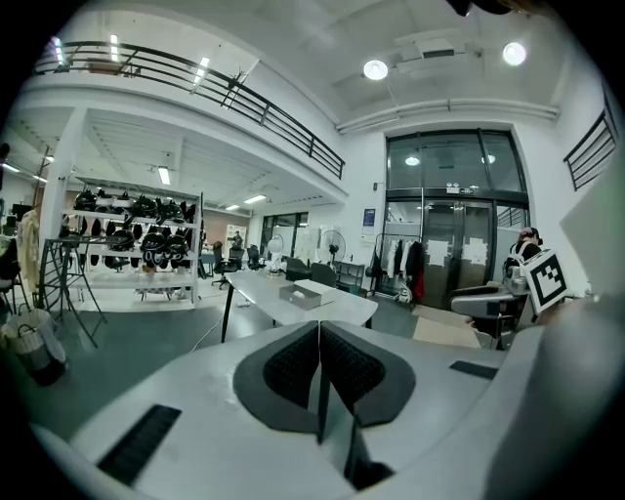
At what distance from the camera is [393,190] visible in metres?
3.279

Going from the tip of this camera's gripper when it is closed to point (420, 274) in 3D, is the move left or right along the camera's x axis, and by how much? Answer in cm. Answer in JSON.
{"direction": "right", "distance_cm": 206.9}

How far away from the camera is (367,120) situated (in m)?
3.117

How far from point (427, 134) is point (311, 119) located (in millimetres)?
3048

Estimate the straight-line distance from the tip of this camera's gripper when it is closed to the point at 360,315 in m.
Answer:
0.691

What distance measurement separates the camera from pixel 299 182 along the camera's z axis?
283.7 centimetres

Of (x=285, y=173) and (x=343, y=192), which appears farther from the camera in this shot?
(x=343, y=192)

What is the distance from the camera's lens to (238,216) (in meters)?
5.063

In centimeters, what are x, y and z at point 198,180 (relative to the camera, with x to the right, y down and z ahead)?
(-316.9, -192.0, 318.5)

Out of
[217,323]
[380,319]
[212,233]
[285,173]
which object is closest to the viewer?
[217,323]

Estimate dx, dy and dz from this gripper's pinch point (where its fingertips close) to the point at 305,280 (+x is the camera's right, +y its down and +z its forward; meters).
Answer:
(-0.076, 0.156, 0.888)

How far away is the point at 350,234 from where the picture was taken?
3.750m

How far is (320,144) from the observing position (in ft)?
10.293

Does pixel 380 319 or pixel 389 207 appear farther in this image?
pixel 389 207

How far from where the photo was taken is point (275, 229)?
207.97 inches

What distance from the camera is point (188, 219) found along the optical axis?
6.242 feet

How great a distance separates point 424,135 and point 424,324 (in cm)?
445.6

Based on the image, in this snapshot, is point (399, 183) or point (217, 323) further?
point (399, 183)

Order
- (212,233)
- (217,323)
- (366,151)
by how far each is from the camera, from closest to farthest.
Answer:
(217,323) < (366,151) < (212,233)

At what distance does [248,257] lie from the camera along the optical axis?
446.5 cm

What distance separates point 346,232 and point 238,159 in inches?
118.30

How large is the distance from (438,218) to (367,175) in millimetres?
2037

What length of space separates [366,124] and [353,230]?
3.035 metres

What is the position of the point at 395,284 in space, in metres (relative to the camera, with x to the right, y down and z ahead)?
(1.911, 0.811, 3.186)

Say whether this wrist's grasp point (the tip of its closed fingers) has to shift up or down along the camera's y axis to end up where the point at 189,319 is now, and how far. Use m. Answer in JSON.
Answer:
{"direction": "down", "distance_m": 0.776}

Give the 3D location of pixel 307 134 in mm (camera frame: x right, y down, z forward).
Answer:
(-179, -2635, 2832)

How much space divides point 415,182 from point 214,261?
5.466m
